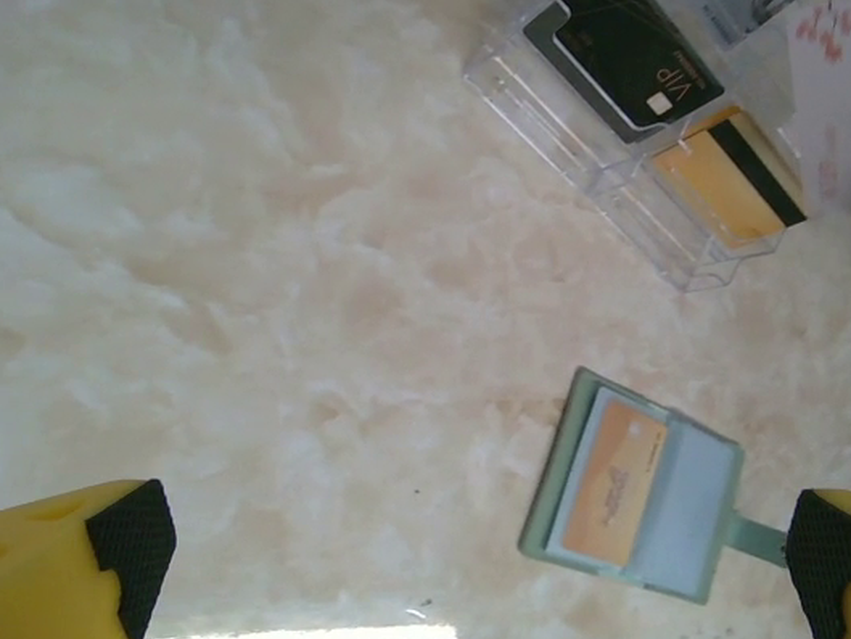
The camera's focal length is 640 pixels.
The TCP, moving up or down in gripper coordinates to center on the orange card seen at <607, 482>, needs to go 18.6 cm down.
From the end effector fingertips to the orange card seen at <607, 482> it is 28.6 cm.
